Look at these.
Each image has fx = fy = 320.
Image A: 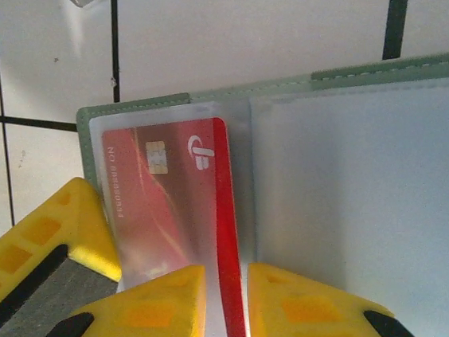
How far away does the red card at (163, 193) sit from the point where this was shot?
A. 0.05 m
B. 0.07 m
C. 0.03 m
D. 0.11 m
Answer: D.
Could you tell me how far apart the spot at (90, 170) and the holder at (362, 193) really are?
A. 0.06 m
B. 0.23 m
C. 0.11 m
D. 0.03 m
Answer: C.
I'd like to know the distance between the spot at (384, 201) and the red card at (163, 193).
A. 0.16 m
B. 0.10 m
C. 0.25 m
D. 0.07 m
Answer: D.
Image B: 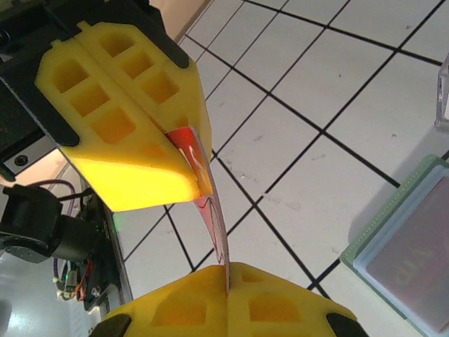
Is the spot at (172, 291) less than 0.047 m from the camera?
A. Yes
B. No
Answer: B.
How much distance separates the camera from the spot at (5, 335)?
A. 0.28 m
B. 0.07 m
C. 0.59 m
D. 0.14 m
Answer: C.
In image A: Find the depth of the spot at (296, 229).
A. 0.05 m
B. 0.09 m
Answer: B.
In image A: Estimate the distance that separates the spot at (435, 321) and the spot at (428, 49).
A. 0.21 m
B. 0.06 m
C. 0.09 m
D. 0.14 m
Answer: B.
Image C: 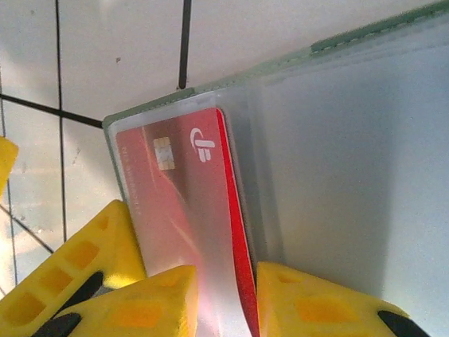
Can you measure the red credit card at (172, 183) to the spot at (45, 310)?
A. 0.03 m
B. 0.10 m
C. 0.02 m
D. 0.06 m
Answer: D.
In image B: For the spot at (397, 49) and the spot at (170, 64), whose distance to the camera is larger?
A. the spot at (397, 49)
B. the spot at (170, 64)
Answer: A.
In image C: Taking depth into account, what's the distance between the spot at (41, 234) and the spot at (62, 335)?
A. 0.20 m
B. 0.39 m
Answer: A.
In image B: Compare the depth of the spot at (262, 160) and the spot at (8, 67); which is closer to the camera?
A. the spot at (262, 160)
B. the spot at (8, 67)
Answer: B.
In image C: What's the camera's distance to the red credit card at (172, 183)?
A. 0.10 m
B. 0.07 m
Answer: A.
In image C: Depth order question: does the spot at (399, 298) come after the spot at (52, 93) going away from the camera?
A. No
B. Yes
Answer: A.
